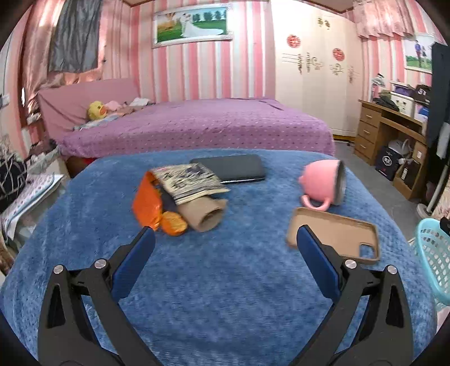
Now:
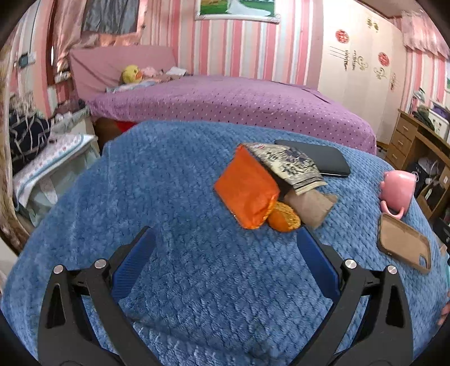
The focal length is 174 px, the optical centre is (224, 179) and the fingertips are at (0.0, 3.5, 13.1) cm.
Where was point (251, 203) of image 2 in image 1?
[149, 214]
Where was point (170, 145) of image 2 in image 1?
[109, 178]
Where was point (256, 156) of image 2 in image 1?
[155, 178]
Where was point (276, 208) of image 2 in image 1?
[164, 217]
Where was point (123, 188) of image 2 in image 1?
[74, 214]
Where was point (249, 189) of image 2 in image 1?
[148, 204]
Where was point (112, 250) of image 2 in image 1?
[66, 254]
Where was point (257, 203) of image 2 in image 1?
[152, 214]
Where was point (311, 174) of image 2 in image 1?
[201, 185]
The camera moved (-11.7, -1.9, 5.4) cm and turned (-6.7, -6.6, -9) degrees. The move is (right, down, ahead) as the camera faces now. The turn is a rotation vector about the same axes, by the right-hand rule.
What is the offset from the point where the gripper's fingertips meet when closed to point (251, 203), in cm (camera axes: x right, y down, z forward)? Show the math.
Match in image 1: (149, 214)
Lens distortion: too large to triangulate
Estimated depth ≈ 19.1 cm
Right of the camera = (x - centre x) × depth / focal length = (251 - 224) × 19.1 / 174 = 3.0 cm
Down from the camera = (y - centre y) × depth / focal length = (203 - 179) × 19.1 / 174 = 2.6 cm
From the fingertips = (right, down, depth) - fingertips = (3.0, 2.6, 19.1) - (0.0, 3.5, 13.1) = (3.0, -0.9, 6.0) cm
Is that point where the fingertips would close? no
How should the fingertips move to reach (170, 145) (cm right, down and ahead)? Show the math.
Match in image 1: (109, 178)
Lens distortion: too large to triangulate
Estimated depth ≈ 31.2 cm
Right of the camera ≈ -10.3 cm
Down from the camera ≈ -6.3 cm
From the fingertips = (right, down, depth) - fingertips = (-10.3, -6.3, 31.2) - (0.0, 3.5, 13.1) = (-10.3, -9.8, 18.1) cm
Is that point where the fingertips would close? no
